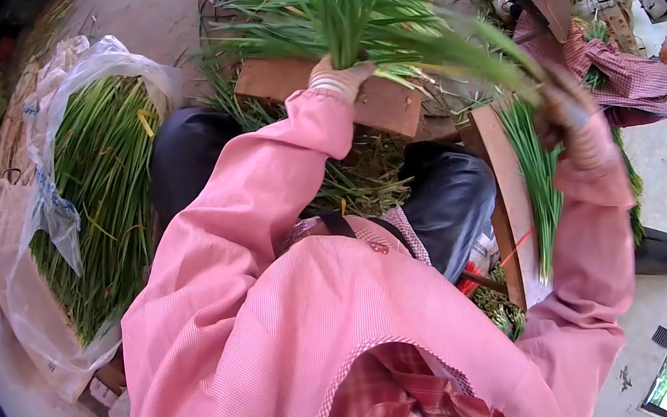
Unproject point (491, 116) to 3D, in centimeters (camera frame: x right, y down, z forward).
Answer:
(33.3, -20.1, 46.1)

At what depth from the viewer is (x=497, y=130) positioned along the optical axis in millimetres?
463

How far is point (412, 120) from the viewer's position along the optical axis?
18.49 inches

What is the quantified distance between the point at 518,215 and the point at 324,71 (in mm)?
504

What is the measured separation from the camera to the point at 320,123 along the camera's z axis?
0.911ft

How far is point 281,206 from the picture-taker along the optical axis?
26.0 cm

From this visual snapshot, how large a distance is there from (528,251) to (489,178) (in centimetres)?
24.9

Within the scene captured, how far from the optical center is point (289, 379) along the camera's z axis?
0.136m

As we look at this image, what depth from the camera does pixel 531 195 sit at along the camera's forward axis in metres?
0.481

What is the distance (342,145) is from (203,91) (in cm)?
69.0

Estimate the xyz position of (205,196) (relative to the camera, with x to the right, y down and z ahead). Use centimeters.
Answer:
(-14.3, -1.4, 26.6)

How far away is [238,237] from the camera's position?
0.794 ft

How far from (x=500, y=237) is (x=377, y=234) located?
1.302ft

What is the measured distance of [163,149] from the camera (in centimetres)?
28.9

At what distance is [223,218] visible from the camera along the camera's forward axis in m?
0.228

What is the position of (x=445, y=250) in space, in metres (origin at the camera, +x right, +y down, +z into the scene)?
(0.197, 0.074, 0.429)
